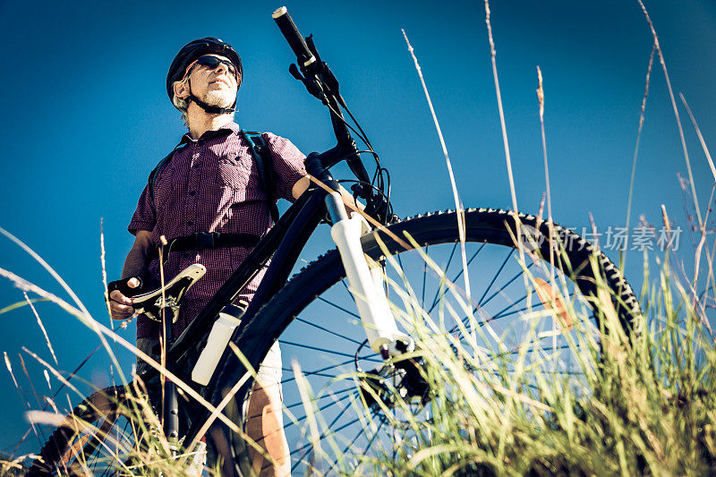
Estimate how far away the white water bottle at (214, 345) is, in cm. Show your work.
Opposite edges: (236, 305), (196, 383)
Actual size ~ 25.5 cm
Size in the image = sqrt((236 - 196)**2 + (383 - 305)**2) = 88 px
Focal length ~ 470 px
Distance = focal length * actual size / size in the image = 470 * 25.5 / 88 = 136.2 cm
